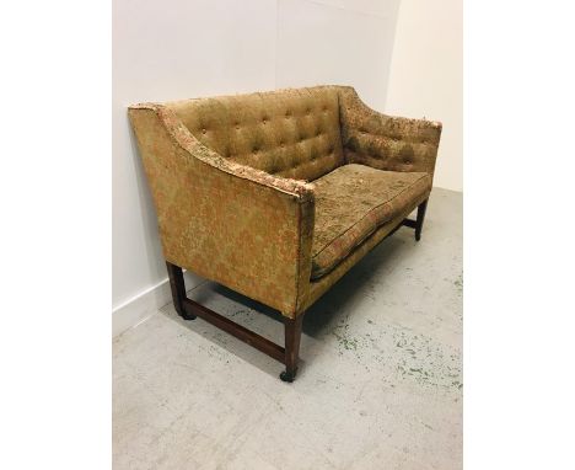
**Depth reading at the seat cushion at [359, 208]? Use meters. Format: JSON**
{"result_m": 2.37}

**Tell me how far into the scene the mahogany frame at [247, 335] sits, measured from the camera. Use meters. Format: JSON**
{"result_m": 2.13}

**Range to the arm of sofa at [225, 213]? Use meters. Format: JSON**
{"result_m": 1.90}

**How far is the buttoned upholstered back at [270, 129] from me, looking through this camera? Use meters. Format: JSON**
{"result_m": 2.45}

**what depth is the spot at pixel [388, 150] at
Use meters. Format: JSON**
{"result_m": 3.08}

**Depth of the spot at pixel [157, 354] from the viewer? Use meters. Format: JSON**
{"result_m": 2.15}

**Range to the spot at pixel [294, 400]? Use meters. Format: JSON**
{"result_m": 1.96}

